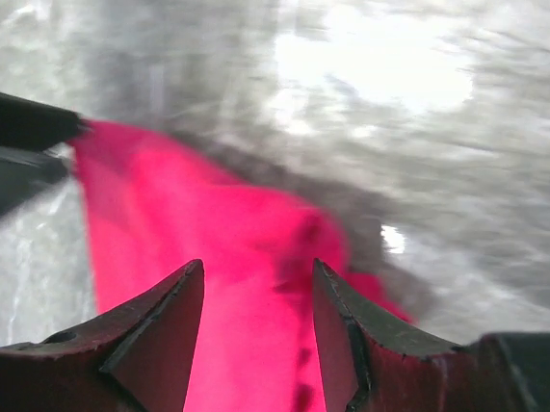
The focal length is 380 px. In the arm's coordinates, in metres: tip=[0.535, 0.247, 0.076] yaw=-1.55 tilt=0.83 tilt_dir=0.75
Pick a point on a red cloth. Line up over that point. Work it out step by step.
Red cloth: at (164, 208)
Where the gripper would land: (272, 259)
Gap right in the picture ~ -0.072 m
Gap up in the picture ~ 0.010 m
Picture right, in the arm's axes = (cos(yaw), sin(yaw)) = (cos(-1.55), sin(-1.55)) = (0.021, -1.000)
Picture up, in the arm's axes = (-sin(yaw), cos(yaw)) = (1.000, 0.021)
Move = gap right * picture right + gap up * picture up = -0.072 * (0.021, -1.000) + 0.010 * (1.000, 0.021) = (0.008, 0.072) m
Target = tip + move = (0.535, 0.247) + (0.008, 0.072) = (0.543, 0.319) m
Distance to move = sqrt(0.008**2 + 0.072**2) = 0.072 m
Already lined up (within 0.02 m)? 0.072 >= 0.02, so no
